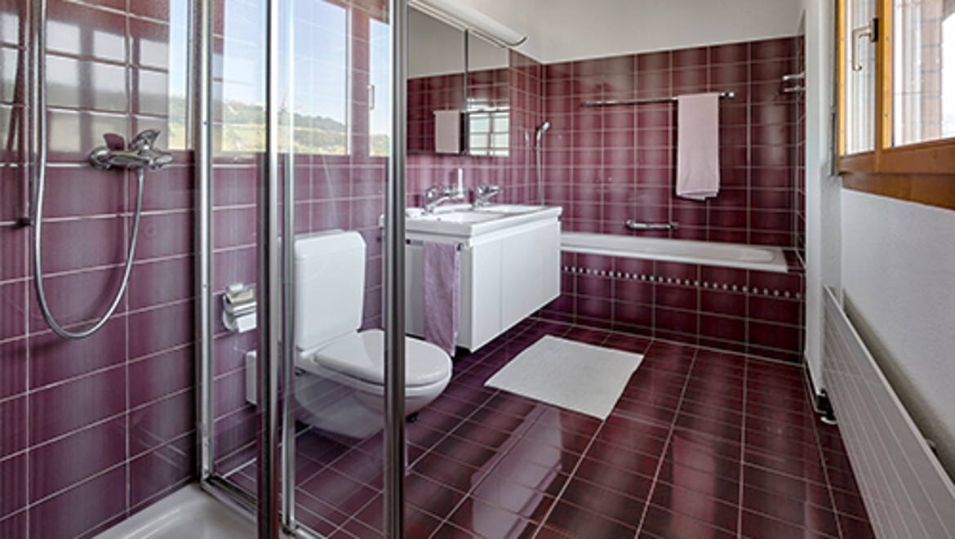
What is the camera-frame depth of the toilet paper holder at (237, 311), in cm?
153.6
